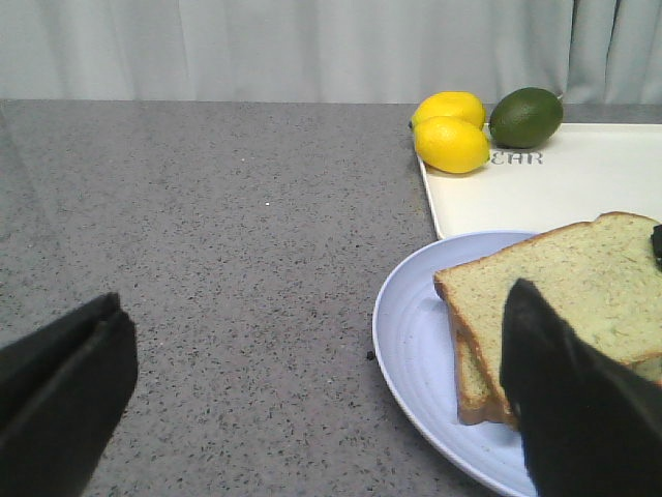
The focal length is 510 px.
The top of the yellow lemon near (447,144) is 2.2 in above the counter.
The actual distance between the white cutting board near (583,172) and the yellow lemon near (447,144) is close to 6.2 in.
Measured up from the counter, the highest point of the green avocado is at 2.5 in.
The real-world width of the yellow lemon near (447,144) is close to 2.9 in.
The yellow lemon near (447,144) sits 20.2 in from the camera.
